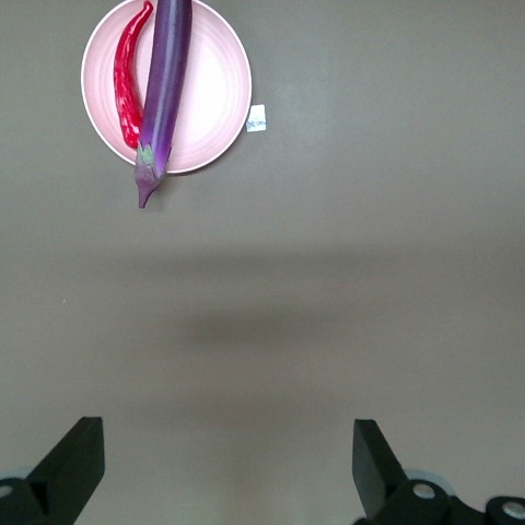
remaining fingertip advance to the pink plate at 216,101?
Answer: About 0.368 metres along the axis.
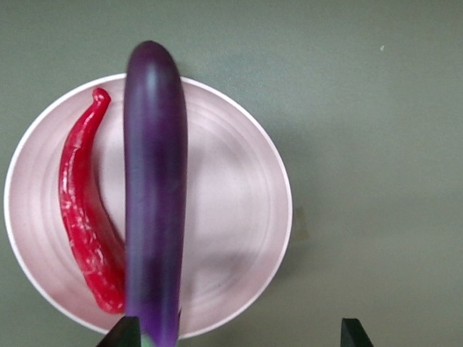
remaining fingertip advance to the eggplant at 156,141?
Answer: About 0.037 metres along the axis.
